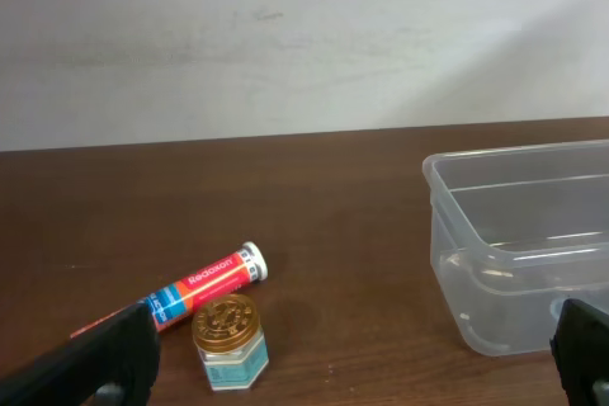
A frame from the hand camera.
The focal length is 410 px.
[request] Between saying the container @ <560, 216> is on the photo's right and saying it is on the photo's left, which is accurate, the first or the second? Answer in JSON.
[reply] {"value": "the first"}
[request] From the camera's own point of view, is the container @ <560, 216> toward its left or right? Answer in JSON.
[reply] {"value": "right"}
